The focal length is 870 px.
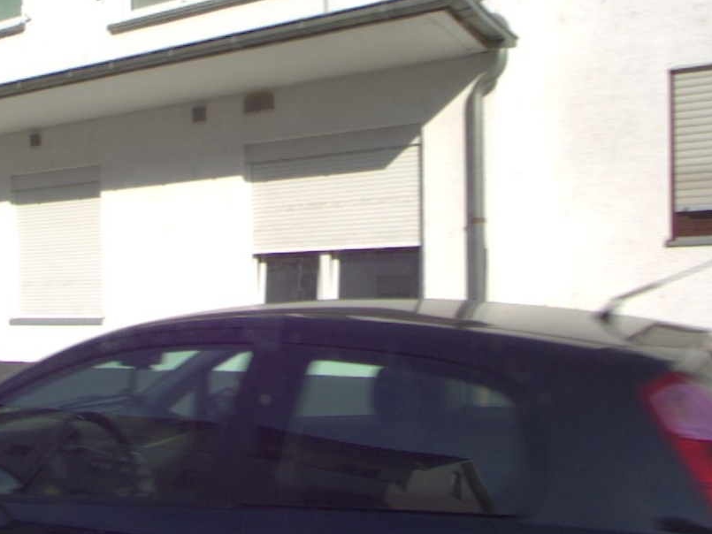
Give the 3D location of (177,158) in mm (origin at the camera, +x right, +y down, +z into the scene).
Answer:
(-1791, -1050, 8577)

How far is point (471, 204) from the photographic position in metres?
7.40

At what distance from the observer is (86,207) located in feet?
30.1

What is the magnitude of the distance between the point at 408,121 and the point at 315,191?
107cm

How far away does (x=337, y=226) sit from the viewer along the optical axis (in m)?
7.99

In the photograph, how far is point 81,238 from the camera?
919cm

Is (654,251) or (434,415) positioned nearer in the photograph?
(434,415)

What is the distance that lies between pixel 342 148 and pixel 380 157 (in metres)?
0.38

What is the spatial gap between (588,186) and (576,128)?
47cm

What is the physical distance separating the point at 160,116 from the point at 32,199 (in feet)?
6.59

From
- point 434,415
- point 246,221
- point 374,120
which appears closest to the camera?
point 434,415

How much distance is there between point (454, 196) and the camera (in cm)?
746

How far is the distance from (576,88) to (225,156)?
10.3 ft

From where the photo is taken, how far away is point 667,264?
726 cm

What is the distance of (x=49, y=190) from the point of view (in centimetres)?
939

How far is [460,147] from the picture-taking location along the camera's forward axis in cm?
744

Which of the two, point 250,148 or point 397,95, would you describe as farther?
point 250,148

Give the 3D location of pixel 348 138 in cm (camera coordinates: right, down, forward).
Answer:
(-9, -110, 791)

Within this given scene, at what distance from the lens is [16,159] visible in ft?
31.3

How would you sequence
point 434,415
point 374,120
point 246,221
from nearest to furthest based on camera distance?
1. point 434,415
2. point 374,120
3. point 246,221

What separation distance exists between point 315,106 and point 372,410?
5.38 m

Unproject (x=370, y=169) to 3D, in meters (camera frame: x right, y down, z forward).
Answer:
(0.10, -0.83, 7.84)

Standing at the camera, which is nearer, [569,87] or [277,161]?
[569,87]
